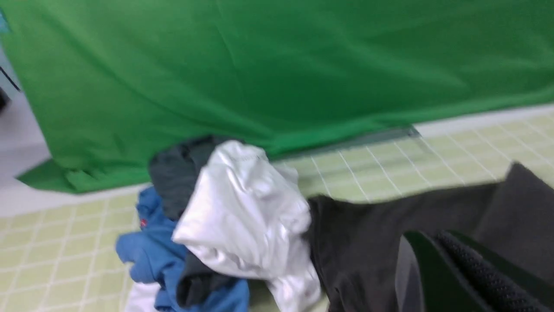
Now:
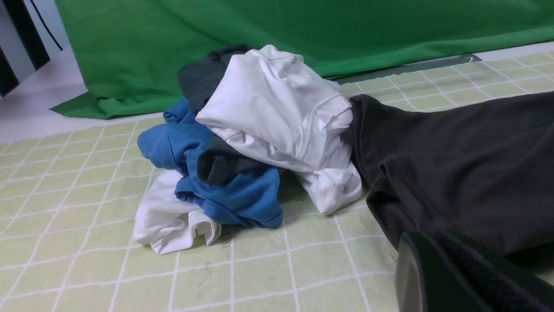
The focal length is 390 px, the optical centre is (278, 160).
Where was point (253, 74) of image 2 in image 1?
[222, 188]
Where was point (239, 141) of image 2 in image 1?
[212, 258]
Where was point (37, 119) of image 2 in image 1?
[2, 191]
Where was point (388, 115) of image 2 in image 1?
[340, 210]
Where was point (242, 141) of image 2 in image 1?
[215, 257]
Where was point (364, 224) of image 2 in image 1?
out of view
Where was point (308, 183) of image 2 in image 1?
[273, 287]
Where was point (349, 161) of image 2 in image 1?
[309, 260]
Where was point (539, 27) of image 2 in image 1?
[470, 103]
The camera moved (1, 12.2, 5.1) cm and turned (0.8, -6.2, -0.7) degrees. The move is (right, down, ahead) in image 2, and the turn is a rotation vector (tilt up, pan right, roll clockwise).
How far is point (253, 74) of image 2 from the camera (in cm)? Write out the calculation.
Same point in image 1: (222, 188)
Lens distortion: small
Corrected for the turn = (222, 188) rotated by (-0.8, 6.2, 0.7) degrees = (264, 193)
Shift in y = 193 − 74 = 119 px
Pixels from centre = 193 − 160 = 33 px
Depth = (focal length × move down − pixels from centre × move ahead) ÷ shift = (390 × 12.2 − 33 × 5.1) ÷ 119 = (4758 − 168.3) ÷ 119 = 4589.7 ÷ 119 = 38.6 cm
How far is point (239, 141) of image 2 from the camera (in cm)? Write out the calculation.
Same point in image 1: (212, 258)
Lens distortion: small
Corrected for the turn = (212, 258) rotated by (-0.8, 6.2, 0.7) degrees = (253, 262)
Shift in y = 262 − 141 = 121 px
Pixels from centre = 262 − 160 = 102 px
Depth = (focal length × move down − pixels from centre × move ahead) ÷ shift = (390 × 12.2 − 102 × 5.1) ÷ 121 = (4758 − 520.2) ÷ 121 = 4237.8 ÷ 121 = 35.0 cm
